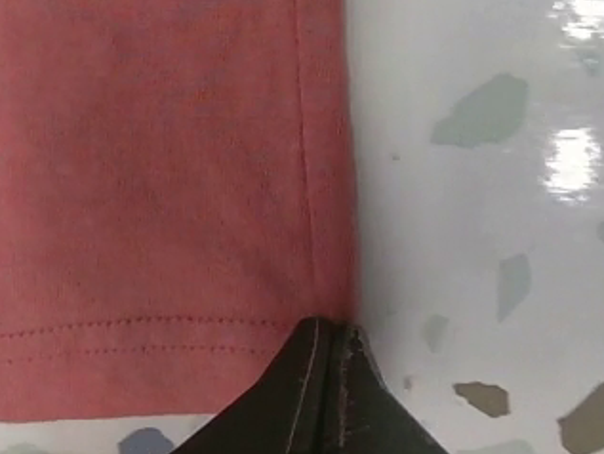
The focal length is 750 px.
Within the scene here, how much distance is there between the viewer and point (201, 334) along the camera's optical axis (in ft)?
0.508

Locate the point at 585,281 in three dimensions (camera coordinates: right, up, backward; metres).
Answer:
(0.056, -0.011, -0.143)

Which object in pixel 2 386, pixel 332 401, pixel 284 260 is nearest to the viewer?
pixel 332 401

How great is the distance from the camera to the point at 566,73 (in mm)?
126

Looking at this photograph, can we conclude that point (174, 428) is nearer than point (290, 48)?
No

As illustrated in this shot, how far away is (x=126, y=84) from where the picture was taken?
135 mm

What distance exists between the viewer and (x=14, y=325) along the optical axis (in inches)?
6.27

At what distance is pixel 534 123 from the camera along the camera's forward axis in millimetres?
130

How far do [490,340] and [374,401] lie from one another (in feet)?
0.198

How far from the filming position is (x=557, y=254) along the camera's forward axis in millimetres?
141

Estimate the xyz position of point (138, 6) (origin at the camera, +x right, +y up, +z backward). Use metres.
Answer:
(-0.028, 0.038, -0.129)

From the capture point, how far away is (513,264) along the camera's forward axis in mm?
143

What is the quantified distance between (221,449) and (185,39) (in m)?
0.074

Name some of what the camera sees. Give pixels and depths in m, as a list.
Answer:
- flat cloth (39, 35): 0.133 m

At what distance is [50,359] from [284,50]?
83 millimetres

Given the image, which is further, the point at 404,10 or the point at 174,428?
the point at 174,428

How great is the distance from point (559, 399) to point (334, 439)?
0.284 ft

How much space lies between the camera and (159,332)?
156mm
